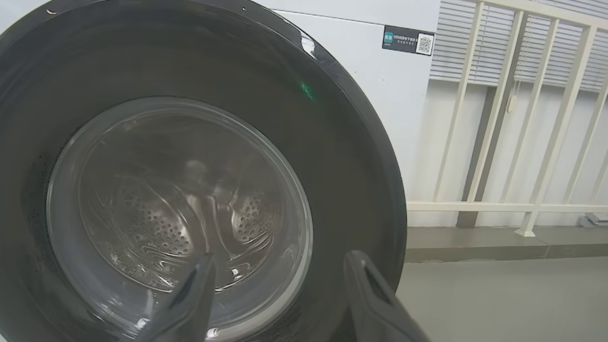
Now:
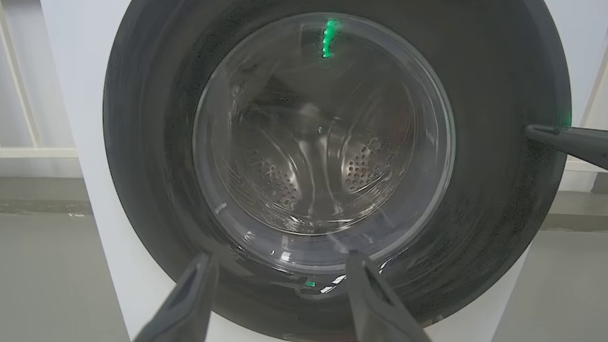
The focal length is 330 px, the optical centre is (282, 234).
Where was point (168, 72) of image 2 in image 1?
[15, 144]
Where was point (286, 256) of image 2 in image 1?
hidden
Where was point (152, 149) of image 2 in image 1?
[0, 222]
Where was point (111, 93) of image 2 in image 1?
out of view
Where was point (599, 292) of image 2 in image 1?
[466, 315]
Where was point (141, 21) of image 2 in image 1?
out of view
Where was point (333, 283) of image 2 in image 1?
out of view
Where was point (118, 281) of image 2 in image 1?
out of view
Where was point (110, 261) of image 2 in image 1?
out of view
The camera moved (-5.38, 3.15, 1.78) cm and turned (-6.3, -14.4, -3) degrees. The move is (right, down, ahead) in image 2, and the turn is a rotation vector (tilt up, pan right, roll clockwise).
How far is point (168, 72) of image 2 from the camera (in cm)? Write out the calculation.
Match in image 1: (15, 144)
Lens distortion: too large to triangulate
Depth ≈ 34.3 cm
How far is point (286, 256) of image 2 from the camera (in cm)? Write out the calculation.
Match in image 1: hidden, so can't triangulate
Depth ≈ 47.9 cm
